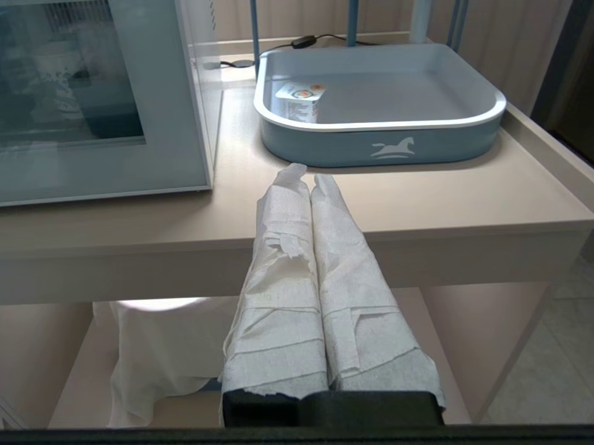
What depth does the camera see the point at <418, 60> at?
A. 37.5 cm
B. 360.4 cm
C. 169.5 cm
D. 79.7 cm

D

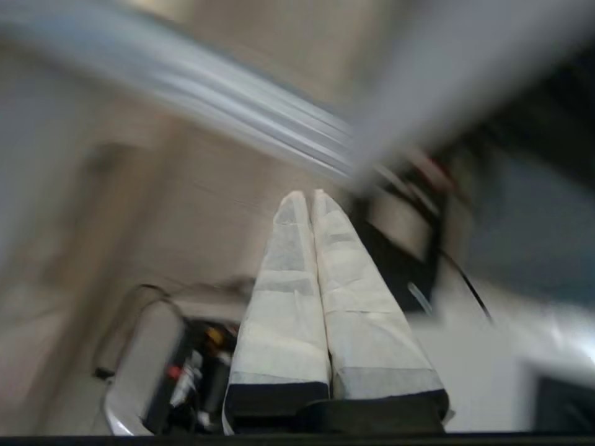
What depth does the camera see the point at <227, 101> at?
A. 39.6 cm
B. 18.1 cm
C. 3.7 cm
D. 8.2 cm

A

